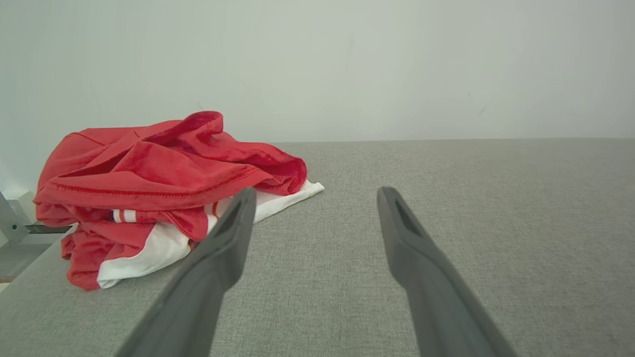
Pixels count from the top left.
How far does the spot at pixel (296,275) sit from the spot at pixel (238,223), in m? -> approx 0.166 m
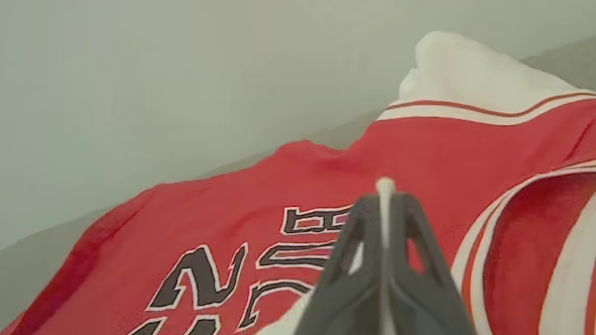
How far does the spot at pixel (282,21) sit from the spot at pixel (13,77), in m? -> approx 0.400 m
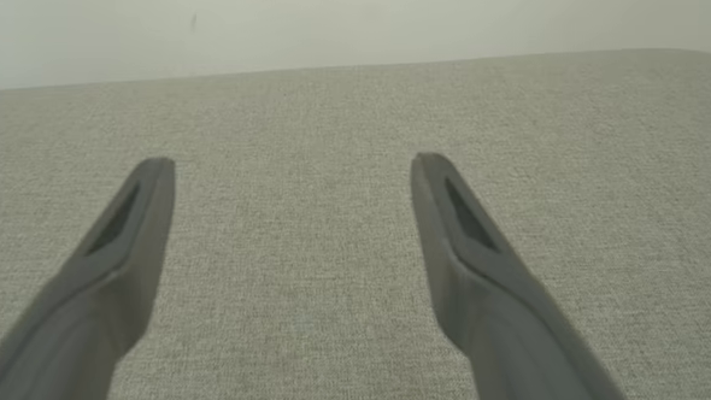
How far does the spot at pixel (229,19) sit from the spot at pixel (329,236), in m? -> approx 0.397 m
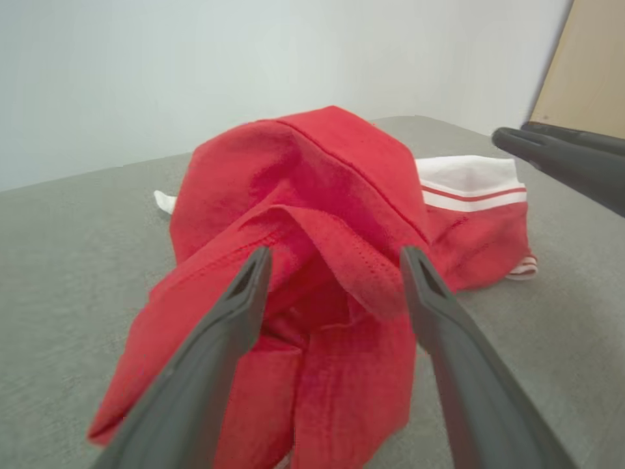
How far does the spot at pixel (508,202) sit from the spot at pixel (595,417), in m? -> approx 0.143 m
